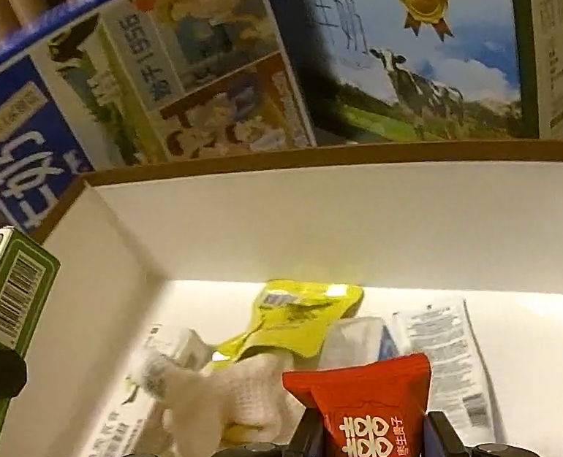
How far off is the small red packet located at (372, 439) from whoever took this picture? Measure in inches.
4.9 in.
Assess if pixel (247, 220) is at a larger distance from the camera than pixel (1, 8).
No.
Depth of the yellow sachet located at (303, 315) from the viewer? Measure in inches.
13.5 in.
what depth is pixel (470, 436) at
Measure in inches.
9.6 in.
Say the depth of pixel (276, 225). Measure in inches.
14.1 in.
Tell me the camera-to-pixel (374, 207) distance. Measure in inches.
12.4 in.
